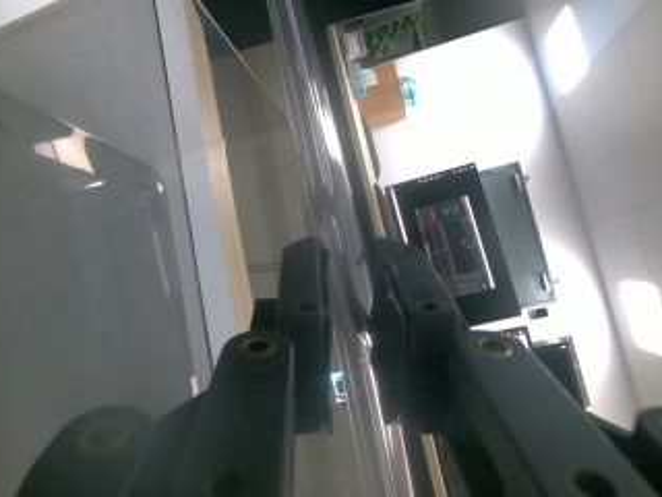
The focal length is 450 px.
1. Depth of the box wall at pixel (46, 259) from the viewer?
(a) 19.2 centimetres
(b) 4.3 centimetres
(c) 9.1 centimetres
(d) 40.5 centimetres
(a) 19.2 centimetres
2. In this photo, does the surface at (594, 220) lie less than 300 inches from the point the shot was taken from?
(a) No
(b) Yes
(b) Yes
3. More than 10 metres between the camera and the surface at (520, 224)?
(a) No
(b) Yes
(a) No
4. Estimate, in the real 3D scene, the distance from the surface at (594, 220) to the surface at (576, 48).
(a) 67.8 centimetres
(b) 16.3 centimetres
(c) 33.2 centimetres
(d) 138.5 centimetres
(d) 138.5 centimetres
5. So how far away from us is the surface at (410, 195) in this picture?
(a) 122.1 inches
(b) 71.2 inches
(b) 71.2 inches
